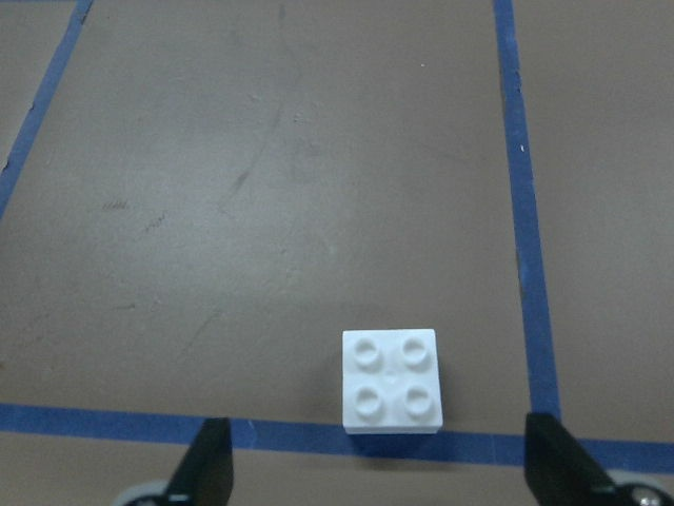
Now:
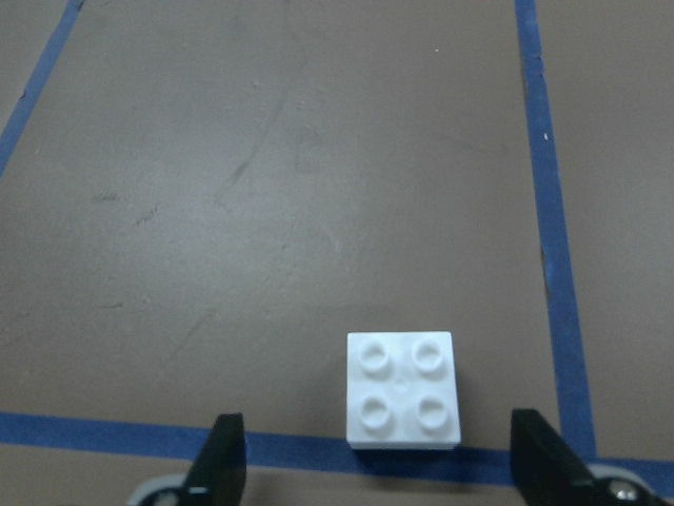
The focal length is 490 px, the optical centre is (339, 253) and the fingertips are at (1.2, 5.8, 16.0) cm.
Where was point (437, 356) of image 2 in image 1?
[422, 351]
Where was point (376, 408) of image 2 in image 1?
[368, 397]
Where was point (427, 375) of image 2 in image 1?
[413, 368]
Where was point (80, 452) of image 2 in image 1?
[101, 441]
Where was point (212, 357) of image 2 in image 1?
[219, 353]
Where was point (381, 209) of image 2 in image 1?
[372, 216]
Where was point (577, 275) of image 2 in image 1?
[549, 277]
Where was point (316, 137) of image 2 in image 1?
[311, 148]
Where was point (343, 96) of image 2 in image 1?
[336, 109]
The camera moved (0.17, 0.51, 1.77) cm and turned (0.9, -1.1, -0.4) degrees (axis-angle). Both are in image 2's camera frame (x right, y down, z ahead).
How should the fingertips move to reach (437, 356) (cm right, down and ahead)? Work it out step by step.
Match in image 1: (422, 351)
Lens distortion: small
With the camera's turn undone = (422, 351) rotated by (-0.9, 1.1, 0.4) degrees = (431, 360)
Parallax in x = 431 - 437 = -6 px, too small to triangulate
Estimated depth ≈ 14.5 cm
Right of the camera = (x - centre x) · depth / focal length = (437 - 339) · 14.5 / 490 = 2.9 cm
Down from the camera = (y - centre y) · depth / focal length = (356 - 253) · 14.5 / 490 = 3.0 cm
Offset = (right, down, depth) - fingertips = (2.9, 3.0, 14.5) - (1.2, 5.8, 16.0) = (1.7, -2.8, -1.5) cm
Between the fingers? no
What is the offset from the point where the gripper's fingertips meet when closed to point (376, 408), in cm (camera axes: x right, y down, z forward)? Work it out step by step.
Match in image 1: (368, 397)
Lens distortion: small
With the camera's turn undone = (368, 397) rotated by (-0.9, 1.1, 0.4) degrees = (377, 406)
Parallax in y = 406 - 408 = -2 px, too small to triangulate
Estimated depth ≈ 14.0 cm
Right of the camera = (x - centre x) · depth / focal length = (376 - 339) · 14.0 / 490 = 1.1 cm
Down from the camera = (y - centre y) · depth / focal length = (408 - 253) · 14.0 / 490 = 4.4 cm
Offset = (right, down, depth) - fingertips = (1.1, 4.4, 14.0) - (1.2, 5.8, 16.0) = (-0.1, -1.4, -2.0) cm
Between the fingers? maybe
